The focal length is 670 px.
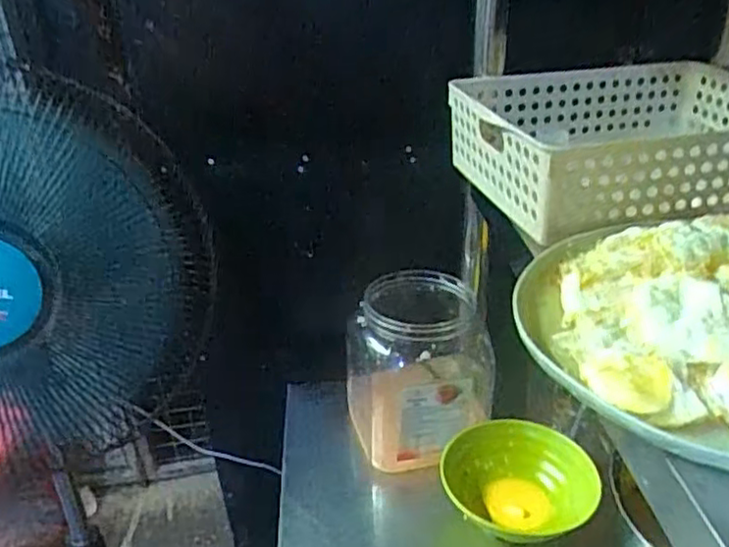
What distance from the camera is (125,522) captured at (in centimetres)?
162.9

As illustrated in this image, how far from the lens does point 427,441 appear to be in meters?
0.696

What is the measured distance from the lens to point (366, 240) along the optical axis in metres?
0.900

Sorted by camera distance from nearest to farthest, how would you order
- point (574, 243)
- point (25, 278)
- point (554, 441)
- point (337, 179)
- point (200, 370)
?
point (574, 243) → point (25, 278) → point (554, 441) → point (337, 179) → point (200, 370)

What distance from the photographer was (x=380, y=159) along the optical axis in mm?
773

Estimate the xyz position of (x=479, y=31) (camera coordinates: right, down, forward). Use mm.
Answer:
(109, -230, 642)

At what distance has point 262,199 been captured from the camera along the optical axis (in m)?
0.817

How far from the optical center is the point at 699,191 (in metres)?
0.523

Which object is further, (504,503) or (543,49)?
(543,49)

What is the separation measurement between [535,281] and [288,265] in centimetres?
50.9

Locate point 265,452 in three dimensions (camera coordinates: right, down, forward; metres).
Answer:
(-0.146, 0.264, 0.998)

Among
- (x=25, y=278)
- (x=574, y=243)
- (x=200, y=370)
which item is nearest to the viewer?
(x=574, y=243)

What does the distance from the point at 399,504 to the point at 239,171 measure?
1.340 ft

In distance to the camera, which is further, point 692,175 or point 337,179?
point 337,179

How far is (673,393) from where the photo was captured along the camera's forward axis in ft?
1.094

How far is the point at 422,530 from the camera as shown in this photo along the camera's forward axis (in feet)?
2.148

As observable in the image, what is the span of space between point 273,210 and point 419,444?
0.333 meters

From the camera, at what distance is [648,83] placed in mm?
687

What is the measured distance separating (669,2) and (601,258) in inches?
19.69

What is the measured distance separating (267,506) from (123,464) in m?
0.777

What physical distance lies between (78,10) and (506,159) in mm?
731

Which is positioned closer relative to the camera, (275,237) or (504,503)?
(504,503)

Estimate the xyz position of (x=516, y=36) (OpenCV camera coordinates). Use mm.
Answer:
(157, -244, 695)
